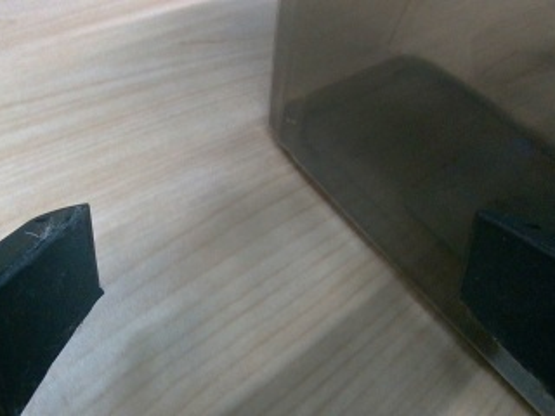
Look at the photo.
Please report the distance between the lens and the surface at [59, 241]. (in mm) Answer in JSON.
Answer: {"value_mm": 71}
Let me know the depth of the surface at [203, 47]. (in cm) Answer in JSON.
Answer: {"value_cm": 20.0}
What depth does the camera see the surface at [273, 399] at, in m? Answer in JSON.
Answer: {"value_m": 0.113}
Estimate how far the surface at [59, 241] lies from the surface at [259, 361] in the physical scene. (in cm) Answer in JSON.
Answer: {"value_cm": 7.3}
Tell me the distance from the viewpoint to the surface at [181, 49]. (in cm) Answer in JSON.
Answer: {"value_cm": 19.6}
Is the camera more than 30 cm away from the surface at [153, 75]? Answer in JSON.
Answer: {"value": false}
